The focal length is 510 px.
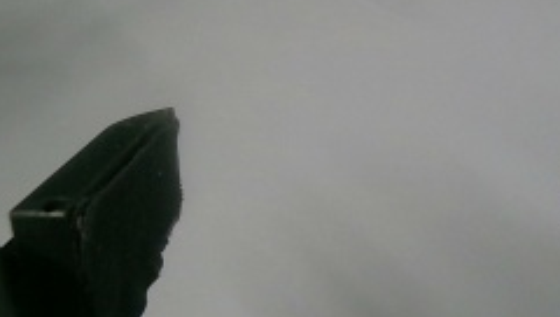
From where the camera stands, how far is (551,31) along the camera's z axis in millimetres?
269

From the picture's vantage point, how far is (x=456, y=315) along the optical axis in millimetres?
193

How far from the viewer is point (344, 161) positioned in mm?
252

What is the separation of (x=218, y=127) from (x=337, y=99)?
2.71 inches

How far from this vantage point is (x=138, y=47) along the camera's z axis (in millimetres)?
360

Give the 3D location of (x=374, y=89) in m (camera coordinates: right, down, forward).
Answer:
(0.053, -0.038, 0.277)

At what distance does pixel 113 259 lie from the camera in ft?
0.245

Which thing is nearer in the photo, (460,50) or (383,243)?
(383,243)

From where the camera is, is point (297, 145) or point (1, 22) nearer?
point (297, 145)

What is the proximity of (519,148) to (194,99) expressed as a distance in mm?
185

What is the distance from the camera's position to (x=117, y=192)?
0.245ft

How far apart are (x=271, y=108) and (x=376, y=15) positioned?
9.6cm

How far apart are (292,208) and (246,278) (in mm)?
38

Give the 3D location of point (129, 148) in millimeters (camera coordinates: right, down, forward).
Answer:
(-23, -2, 81)

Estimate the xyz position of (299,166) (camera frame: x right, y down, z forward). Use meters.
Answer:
(0.011, 0.004, 0.258)

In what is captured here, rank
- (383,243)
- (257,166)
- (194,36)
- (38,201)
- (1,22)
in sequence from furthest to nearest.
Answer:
(1,22) → (194,36) → (257,166) → (383,243) → (38,201)

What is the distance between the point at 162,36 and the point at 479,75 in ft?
0.718

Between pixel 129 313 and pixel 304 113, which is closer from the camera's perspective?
pixel 129 313

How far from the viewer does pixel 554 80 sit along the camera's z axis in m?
0.248

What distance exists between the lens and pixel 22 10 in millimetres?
436

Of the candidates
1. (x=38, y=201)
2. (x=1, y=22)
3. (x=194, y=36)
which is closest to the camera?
(x=38, y=201)

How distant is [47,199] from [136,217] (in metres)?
0.015

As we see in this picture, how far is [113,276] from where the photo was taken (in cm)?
7.5
